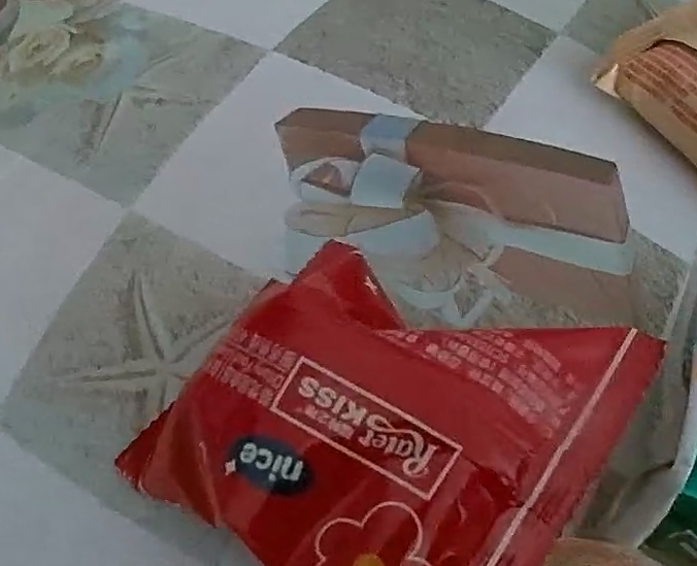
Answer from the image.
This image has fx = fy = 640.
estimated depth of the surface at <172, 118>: 0.169 m
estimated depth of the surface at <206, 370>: 0.098 m
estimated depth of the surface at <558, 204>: 0.158 m
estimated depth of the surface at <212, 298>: 0.146 m
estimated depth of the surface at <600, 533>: 0.113 m
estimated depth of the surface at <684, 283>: 0.150 m
